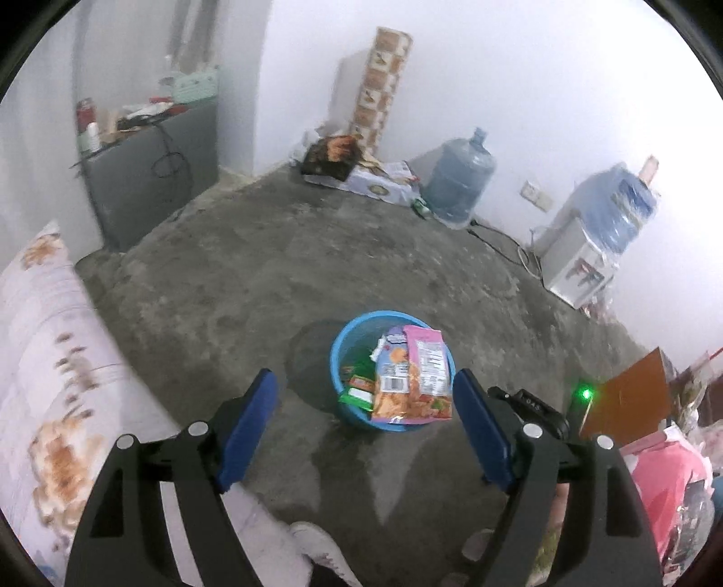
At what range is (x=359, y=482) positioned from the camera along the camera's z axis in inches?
21.92

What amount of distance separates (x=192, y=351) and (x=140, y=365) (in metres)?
0.173

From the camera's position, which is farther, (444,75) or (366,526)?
(444,75)

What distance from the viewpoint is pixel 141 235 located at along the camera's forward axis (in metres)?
0.793

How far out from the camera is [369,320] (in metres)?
0.583

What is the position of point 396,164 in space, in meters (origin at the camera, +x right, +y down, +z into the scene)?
(0.181, -0.713, 1.287)

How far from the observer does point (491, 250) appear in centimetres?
123.1

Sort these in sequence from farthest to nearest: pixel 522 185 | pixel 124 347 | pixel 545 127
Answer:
pixel 522 185 → pixel 545 127 → pixel 124 347

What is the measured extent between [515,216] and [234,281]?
1.358 meters

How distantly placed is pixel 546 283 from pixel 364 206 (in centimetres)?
98.0

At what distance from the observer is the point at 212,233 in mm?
897

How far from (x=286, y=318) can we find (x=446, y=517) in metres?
0.703

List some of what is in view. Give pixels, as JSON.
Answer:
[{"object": "blue mesh basket", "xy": [345, 344]}]

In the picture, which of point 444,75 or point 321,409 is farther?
point 444,75

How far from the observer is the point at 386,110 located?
1075 mm

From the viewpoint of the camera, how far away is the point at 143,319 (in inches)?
25.36

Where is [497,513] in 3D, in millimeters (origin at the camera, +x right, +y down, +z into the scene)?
(381, 586, 542)

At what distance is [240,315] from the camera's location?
2.436 feet
